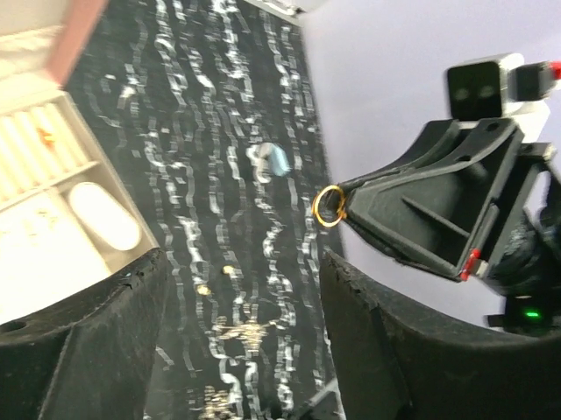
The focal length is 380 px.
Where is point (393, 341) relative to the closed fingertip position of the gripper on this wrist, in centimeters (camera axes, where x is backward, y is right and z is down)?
(7.1, 3.8, 0.7)

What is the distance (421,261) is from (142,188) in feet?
1.105

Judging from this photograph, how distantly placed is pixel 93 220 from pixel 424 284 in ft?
2.104

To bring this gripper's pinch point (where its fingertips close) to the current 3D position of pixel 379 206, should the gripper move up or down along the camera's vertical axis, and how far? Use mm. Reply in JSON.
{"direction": "up", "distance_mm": 21}

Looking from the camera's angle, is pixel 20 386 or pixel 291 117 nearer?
pixel 20 386

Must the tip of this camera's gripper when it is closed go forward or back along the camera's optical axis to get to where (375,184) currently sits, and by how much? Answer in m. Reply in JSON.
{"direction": "forward", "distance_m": 0.054}

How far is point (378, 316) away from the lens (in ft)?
0.283

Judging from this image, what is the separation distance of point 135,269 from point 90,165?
0.241 metres

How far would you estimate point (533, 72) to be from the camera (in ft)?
0.832

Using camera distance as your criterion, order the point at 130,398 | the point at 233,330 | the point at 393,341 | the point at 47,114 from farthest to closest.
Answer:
1. the point at 233,330
2. the point at 47,114
3. the point at 130,398
4. the point at 393,341

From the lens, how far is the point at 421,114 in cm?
73.3

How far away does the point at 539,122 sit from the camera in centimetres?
26.7

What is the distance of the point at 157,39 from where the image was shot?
1.649 ft

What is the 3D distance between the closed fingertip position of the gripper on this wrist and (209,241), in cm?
37.7

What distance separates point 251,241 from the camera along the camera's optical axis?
583mm

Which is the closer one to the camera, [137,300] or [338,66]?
[137,300]

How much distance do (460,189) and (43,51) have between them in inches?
12.17

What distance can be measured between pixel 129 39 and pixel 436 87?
21.08 inches

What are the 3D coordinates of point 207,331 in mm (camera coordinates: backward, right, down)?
(-485, -95, 158)

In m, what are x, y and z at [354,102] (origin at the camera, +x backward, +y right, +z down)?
(-0.806, 0.153, -0.224)

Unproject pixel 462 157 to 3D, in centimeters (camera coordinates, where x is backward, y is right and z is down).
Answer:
(-22.6, 10.4, -3.0)

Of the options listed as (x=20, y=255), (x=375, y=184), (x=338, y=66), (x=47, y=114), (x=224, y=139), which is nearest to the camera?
(x=375, y=184)

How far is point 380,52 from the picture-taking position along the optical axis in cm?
76.6

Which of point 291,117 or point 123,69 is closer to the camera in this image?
point 123,69

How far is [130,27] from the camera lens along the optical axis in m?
0.470

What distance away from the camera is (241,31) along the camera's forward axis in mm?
657

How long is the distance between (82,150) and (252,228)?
31.0 centimetres
